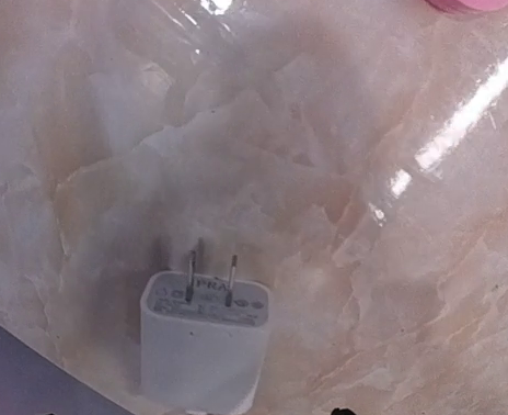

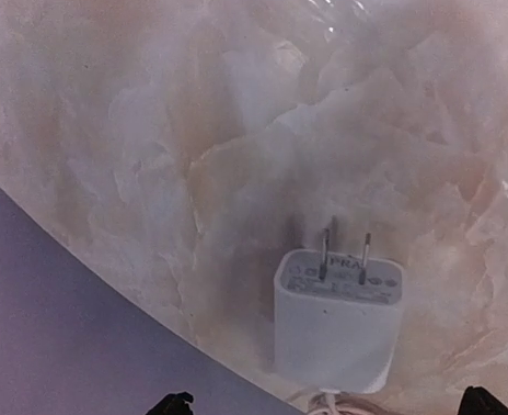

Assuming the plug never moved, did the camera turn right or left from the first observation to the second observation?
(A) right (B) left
(B) left

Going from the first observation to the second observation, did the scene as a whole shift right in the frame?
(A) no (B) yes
(B) yes

